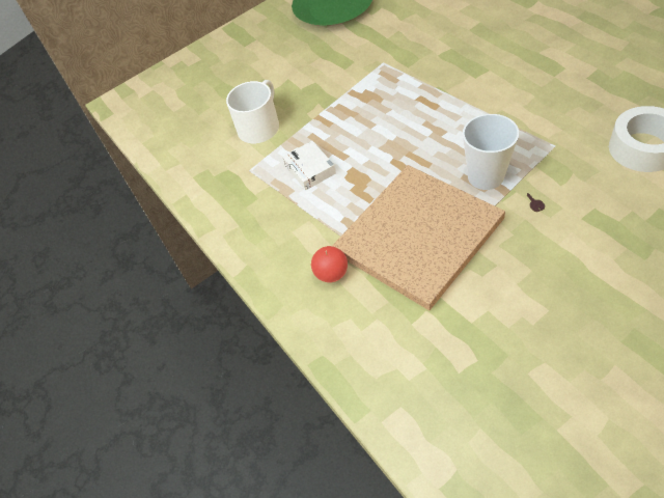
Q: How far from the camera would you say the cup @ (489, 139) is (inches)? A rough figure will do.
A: 44 inches
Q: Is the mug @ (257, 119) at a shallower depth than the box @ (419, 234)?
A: no
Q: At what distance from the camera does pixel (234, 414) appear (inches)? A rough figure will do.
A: 71 inches
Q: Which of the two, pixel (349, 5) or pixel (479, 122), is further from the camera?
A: pixel (349, 5)
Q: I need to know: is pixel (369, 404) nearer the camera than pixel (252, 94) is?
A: yes
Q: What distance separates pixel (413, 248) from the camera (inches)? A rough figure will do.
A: 41 inches
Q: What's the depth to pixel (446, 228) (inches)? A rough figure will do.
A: 41 inches
